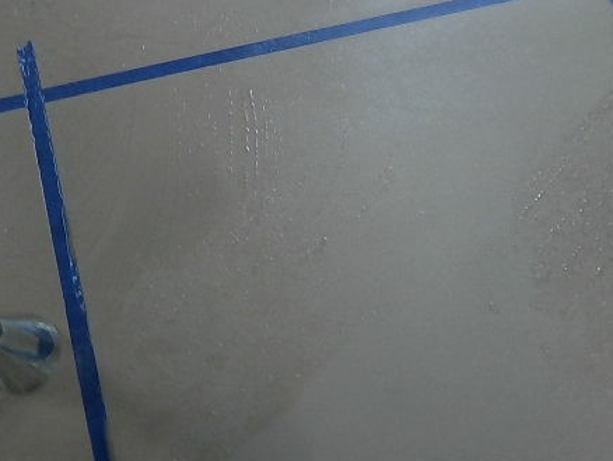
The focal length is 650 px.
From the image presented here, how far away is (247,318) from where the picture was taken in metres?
0.362

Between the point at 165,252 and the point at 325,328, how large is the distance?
10.0 centimetres

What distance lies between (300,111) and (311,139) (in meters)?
0.021

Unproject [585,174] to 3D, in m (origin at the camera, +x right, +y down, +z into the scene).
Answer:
(0.176, -0.035, 0.410)

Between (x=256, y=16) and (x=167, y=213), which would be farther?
(x=256, y=16)

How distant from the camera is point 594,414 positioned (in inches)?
14.11

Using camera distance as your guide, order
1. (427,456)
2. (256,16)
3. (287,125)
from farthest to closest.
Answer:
(256,16) → (287,125) → (427,456)

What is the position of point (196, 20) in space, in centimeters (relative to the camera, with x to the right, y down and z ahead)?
(-7.3, -13.9, 42.8)

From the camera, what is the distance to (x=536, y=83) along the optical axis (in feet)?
1.415

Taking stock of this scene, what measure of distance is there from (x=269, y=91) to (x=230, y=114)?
3.0 centimetres

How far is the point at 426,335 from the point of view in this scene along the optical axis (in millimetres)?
366

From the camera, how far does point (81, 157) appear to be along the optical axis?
387mm

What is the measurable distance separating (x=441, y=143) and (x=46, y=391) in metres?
0.269

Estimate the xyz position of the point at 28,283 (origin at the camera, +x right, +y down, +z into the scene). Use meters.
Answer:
(-0.153, 0.029, 0.359)

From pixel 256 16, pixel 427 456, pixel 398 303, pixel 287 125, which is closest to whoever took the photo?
pixel 427 456

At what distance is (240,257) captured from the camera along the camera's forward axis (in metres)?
0.373

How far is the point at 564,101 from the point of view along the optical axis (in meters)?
0.428

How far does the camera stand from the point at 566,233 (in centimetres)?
39.4

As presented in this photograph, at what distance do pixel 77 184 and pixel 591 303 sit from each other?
30.8cm

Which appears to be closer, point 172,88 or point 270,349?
point 270,349

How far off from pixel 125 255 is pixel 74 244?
1.15 inches

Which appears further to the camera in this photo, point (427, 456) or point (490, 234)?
point (490, 234)

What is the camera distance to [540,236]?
39.3cm
